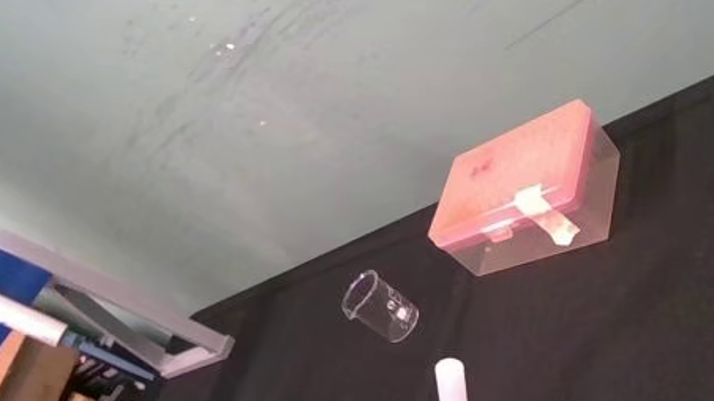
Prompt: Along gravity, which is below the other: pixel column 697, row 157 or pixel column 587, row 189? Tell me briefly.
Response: It's pixel column 697, row 157.

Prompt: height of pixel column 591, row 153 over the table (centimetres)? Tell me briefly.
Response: Its height is 3.6 centimetres.

